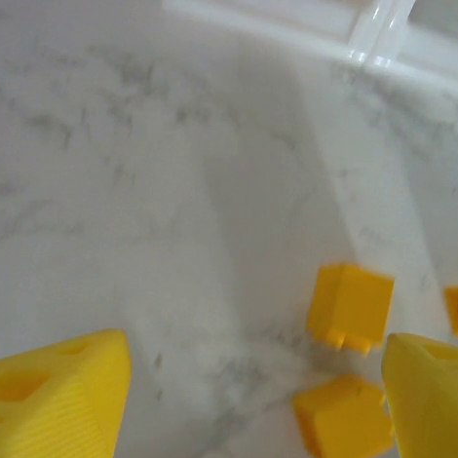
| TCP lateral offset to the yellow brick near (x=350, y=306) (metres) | right: 0.048 |
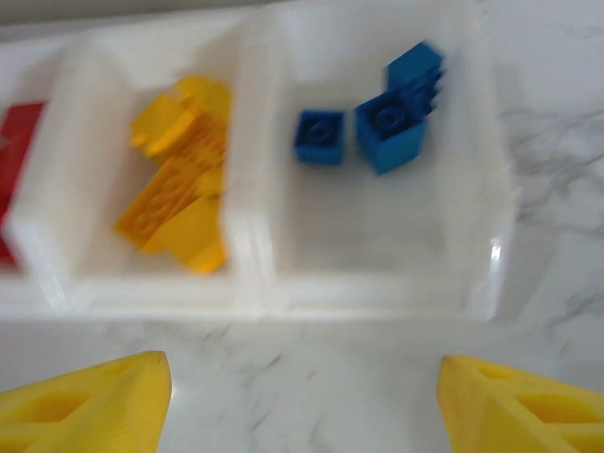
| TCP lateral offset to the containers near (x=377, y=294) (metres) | right: 0.037 |
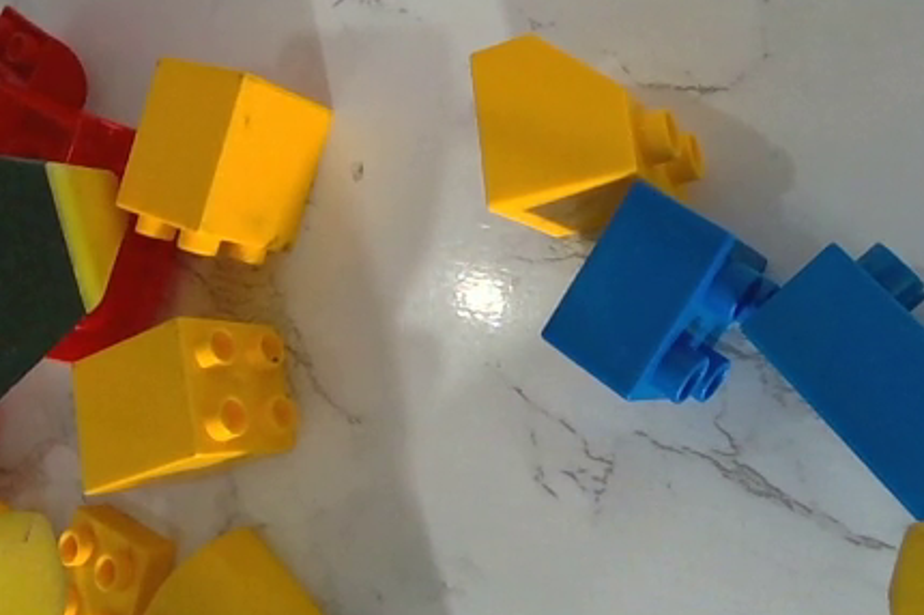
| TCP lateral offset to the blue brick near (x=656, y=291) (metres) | right: 0.028 |
